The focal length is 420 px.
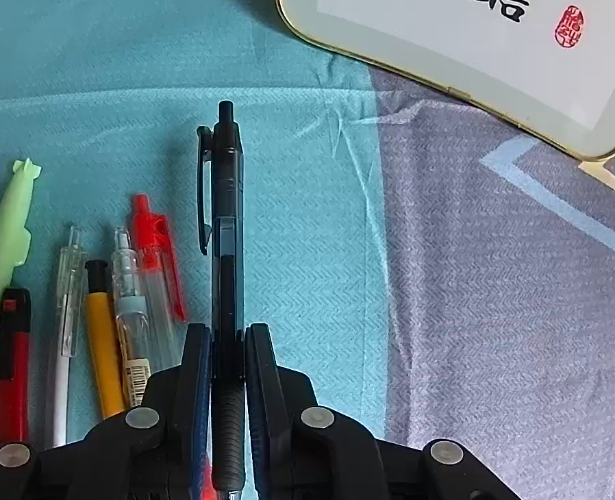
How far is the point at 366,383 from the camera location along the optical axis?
148 mm

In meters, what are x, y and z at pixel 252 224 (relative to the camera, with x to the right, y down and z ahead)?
(-0.021, -0.010, 0.162)

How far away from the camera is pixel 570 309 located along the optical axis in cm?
16.3

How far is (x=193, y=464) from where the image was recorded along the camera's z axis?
7.2cm

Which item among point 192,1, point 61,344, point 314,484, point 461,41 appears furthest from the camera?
point 192,1

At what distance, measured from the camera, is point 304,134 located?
0.575 feet

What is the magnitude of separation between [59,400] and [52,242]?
0.215ft

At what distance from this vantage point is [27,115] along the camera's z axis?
16.8 centimetres

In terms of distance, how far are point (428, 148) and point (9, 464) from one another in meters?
0.183

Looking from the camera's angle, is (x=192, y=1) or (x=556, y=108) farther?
(x=192, y=1)

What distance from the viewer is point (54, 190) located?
15.9 cm

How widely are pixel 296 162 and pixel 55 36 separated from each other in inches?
6.37

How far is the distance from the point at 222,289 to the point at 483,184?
123 mm

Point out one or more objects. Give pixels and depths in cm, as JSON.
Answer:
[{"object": "dark blue pen", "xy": [225, 231], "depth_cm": 13.2}]

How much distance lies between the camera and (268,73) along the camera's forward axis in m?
0.184

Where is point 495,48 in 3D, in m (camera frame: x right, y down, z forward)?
(0.091, -0.089, 0.166)

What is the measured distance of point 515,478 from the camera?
0.140 m
